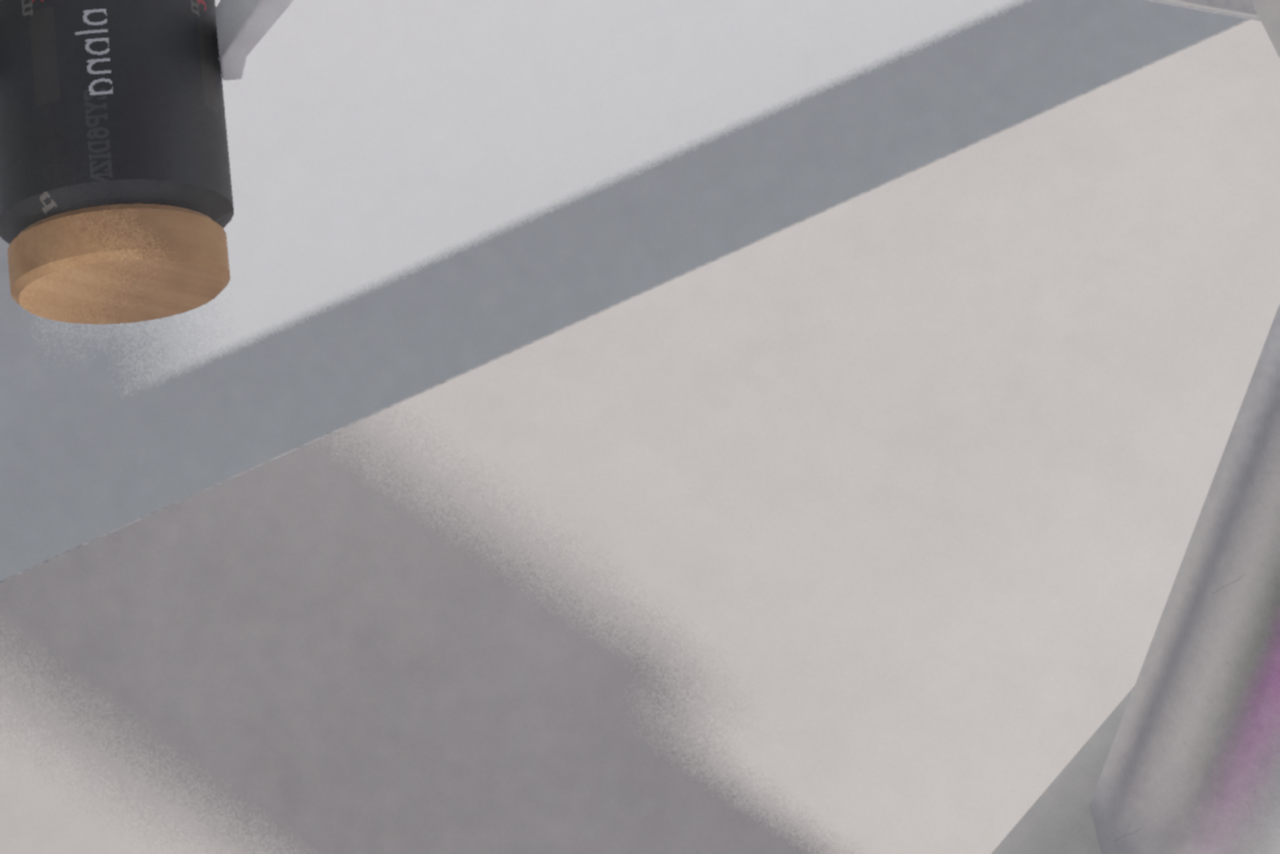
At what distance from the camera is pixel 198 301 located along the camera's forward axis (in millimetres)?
1061

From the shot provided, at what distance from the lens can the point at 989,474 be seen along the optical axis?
1.27 metres

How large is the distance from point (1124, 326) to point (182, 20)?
15.20 inches

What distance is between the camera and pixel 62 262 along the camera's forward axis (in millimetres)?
1022

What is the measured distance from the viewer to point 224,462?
4.635 feet

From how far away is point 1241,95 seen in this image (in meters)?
1.36

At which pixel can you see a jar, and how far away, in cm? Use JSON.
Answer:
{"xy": [113, 158], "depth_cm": 102.4}

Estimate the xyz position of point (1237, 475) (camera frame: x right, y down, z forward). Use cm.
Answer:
(11.7, 0.9, 78.7)

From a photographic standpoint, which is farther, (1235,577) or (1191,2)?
(1235,577)

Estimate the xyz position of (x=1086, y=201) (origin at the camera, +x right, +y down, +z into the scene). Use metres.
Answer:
(0.148, -0.075, 1.333)

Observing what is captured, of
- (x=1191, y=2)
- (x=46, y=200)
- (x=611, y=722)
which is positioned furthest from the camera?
(x=611, y=722)

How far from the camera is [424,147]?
1.33 metres

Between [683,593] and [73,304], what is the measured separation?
26.6cm

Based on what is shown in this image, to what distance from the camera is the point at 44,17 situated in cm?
103.6

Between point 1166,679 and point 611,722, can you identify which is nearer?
point 1166,679

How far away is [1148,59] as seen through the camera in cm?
152.9

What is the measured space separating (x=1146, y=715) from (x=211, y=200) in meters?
0.30

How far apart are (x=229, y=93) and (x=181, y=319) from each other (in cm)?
10.7
